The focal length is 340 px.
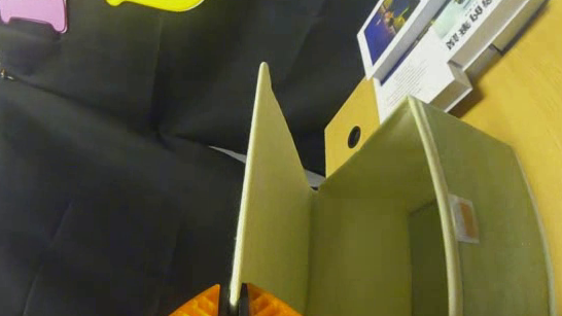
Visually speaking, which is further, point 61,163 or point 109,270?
point 61,163

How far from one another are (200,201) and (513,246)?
923mm

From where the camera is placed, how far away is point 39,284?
0.668 metres

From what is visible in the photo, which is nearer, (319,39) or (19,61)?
(319,39)

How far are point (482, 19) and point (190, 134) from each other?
3.397 feet

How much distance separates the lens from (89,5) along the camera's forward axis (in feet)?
2.545

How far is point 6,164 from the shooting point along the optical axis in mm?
825

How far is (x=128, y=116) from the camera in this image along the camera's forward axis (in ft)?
3.758

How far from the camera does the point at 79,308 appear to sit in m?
0.680

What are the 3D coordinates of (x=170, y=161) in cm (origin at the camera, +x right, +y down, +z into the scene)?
(-36.5, 1.2, 107.9)

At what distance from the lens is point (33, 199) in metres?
0.804

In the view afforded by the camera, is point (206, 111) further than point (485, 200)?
Yes

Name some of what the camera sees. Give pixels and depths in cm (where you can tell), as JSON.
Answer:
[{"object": "table", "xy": [554, 79]}, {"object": "open storage box", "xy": [472, 234], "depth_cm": 20.4}]

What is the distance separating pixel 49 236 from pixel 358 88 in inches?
37.98

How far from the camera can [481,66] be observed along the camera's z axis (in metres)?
0.381

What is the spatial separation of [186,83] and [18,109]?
0.679 meters

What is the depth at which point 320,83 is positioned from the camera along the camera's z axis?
0.915m

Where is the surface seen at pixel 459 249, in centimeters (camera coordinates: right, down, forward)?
(11.7, 6.7, 18.9)
